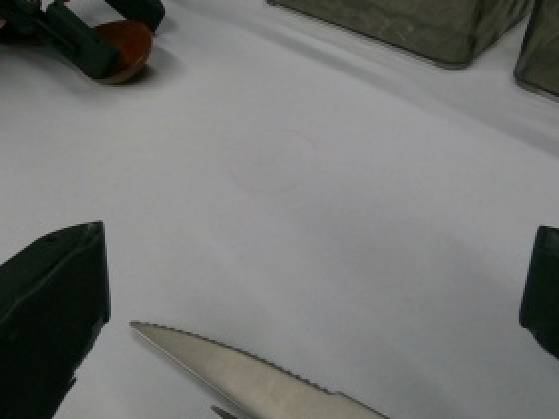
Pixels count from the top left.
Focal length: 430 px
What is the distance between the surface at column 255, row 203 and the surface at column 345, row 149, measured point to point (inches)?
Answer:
It's about 1.8 in.
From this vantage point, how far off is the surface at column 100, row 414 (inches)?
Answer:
Maybe 5.2 in.
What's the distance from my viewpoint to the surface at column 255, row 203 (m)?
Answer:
The depth is 0.176 m.
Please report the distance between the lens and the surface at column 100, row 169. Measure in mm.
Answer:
I'd say 204 mm.
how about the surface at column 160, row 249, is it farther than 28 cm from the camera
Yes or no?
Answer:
no
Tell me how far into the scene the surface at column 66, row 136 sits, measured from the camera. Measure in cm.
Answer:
About 22.5 cm from the camera.
